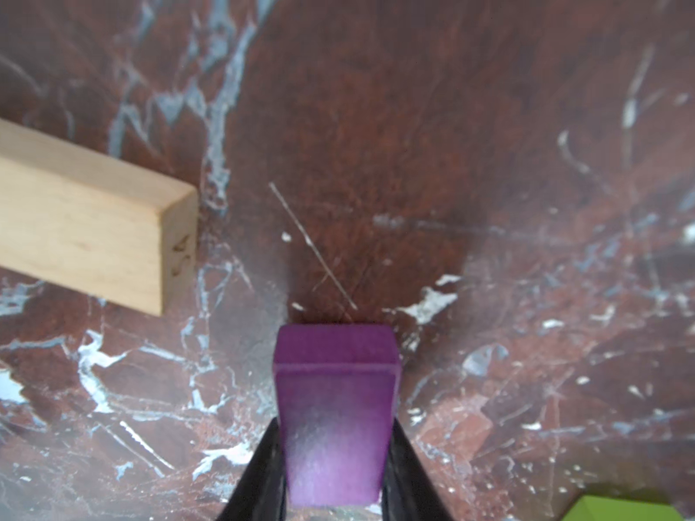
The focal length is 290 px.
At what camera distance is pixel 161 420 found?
0.107 meters

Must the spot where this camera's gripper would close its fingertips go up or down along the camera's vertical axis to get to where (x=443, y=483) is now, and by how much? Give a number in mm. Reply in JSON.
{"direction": "down", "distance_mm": 27}

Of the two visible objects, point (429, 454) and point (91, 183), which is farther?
point (429, 454)

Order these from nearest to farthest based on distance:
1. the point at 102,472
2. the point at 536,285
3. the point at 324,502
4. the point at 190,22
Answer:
the point at 190,22, the point at 536,285, the point at 324,502, the point at 102,472

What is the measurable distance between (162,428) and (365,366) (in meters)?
0.096

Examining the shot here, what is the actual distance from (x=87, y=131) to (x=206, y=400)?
8.1 centimetres

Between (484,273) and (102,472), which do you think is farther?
(102,472)

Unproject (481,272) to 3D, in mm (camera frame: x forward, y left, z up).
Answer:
(68, -30, -3)

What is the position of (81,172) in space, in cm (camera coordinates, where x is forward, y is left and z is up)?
(5.2, 4.9, 1.5)

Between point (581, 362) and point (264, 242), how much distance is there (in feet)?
0.282

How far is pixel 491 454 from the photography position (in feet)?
0.329

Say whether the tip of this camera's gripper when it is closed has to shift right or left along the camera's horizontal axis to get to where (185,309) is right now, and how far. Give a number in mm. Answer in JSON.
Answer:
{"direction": "left", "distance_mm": 41}

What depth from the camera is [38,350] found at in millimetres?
93

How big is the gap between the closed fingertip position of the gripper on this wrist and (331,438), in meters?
0.021

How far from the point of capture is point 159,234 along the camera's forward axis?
0.173 ft

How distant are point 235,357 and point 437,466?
0.263 feet

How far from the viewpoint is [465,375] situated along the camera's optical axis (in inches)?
3.31

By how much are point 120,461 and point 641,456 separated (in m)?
0.195

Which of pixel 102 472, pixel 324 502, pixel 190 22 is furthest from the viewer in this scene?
pixel 102 472

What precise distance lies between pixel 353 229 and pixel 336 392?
35mm

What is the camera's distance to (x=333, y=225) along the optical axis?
6.5 cm

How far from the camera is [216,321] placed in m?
0.081

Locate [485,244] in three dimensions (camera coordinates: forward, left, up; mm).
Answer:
(65, -30, 3)

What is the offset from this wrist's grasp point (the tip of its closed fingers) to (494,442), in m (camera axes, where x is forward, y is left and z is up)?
(0.002, -0.052, -0.004)

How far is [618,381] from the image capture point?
0.081 m

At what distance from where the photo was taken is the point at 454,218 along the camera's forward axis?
63 mm
